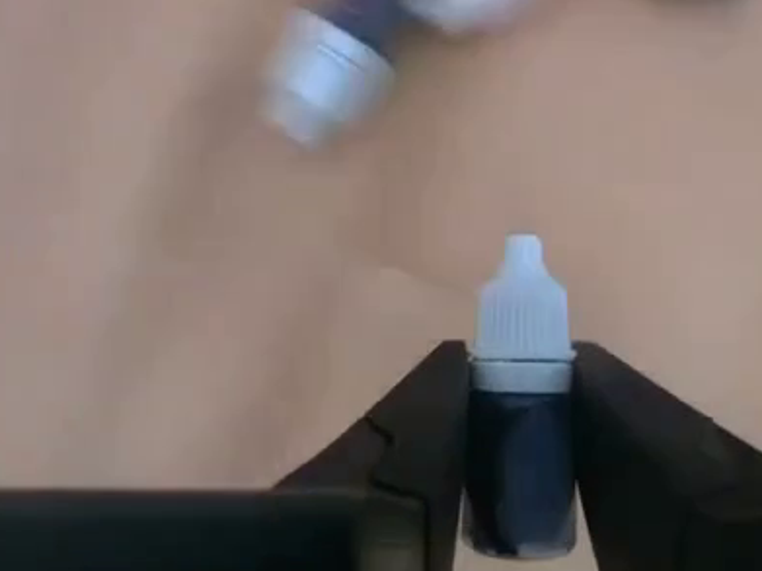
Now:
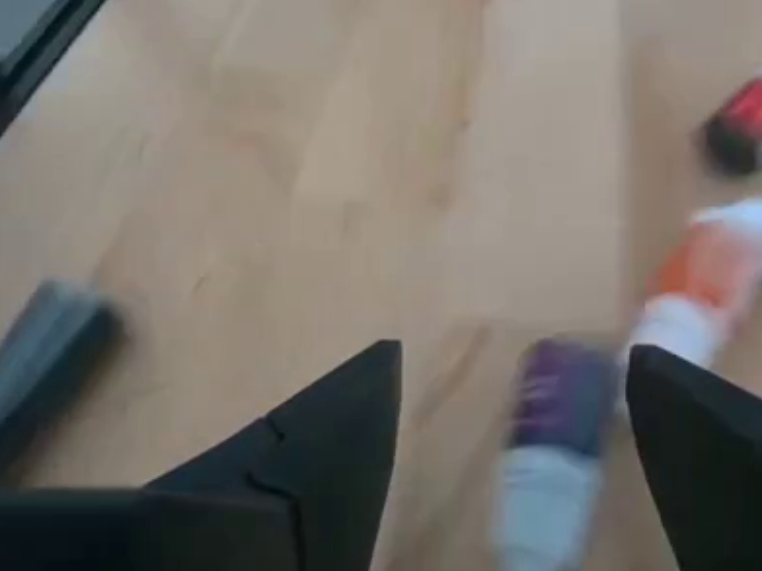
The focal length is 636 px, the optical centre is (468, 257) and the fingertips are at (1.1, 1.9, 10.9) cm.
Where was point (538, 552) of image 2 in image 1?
[314, 103]
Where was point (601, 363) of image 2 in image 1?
out of view
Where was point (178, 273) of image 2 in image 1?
out of view
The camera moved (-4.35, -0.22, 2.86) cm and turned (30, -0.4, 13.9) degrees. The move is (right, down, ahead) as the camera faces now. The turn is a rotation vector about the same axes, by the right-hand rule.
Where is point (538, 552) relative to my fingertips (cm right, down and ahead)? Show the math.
Same point in image 1: (314, 103)
Lens distortion: small
Corrected for the turn = (314, 103) rotated by (-30, 0.4, -13.9) degrees = (323, 484)
Disparity in x = 323 - 538 = -215 px
Pixels from centre = 323 - 468 = -145 px
Depth = (focal length * move right - pixels from centre * move ahead) / disparity = (636 * (-4.35) - (-145) * 2.86) / (-215) = (-2766.6 - (-414.7)) / (-215) = -2351.9 / (-215) = 10.9 cm
Right of the camera = (x - centre x) * depth / focal length = (538 - 468) * 10.9 / 636 = 1.2 cm
Down from the camera = (y - centre y) * depth / focal length = (552 - 257) * 10.9 / 636 = 5.1 cm
Offset = (right, down, depth) - fingertips = (1.2, 5.1, 10.9) - (1.1, 1.9, 10.9) = (0.1, 3.2, 0.0) cm
Would the fingertips close on that exact spot? no
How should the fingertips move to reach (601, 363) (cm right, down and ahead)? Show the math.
Same point in image 1: out of view, so can't triangulate
Depth by eye ~ 12.7 cm
Right of the camera = (x - centre x) * depth / focal length = (601 - 468) * 12.7 / 636 = 2.7 cm
Down from the camera = (y - centre y) * depth / focal length = (363 - 257) * 12.7 / 636 = 2.1 cm
Offset = (right, down, depth) - fingertips = (2.7, 2.1, 12.7) - (1.1, 1.9, 10.9) = (1.6, 0.2, 1.8) cm
Would the fingertips close on that exact spot? no
